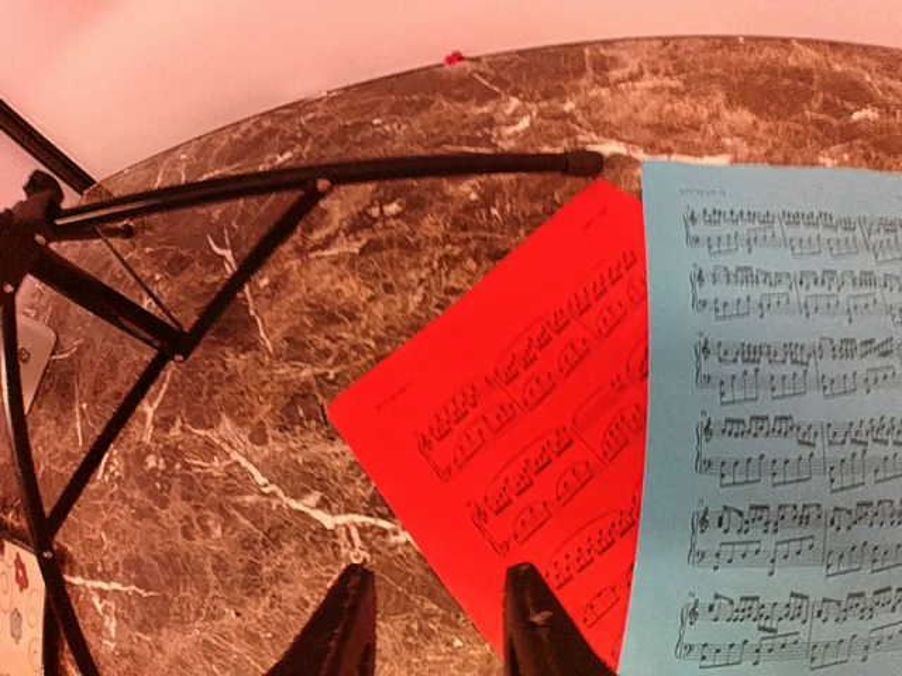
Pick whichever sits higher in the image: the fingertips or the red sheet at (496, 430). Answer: The red sheet at (496, 430)
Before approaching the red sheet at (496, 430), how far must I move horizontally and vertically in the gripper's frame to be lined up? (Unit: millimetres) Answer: Right 27 mm, then down 50 mm
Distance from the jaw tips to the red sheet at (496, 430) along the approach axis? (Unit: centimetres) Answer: ~12 cm
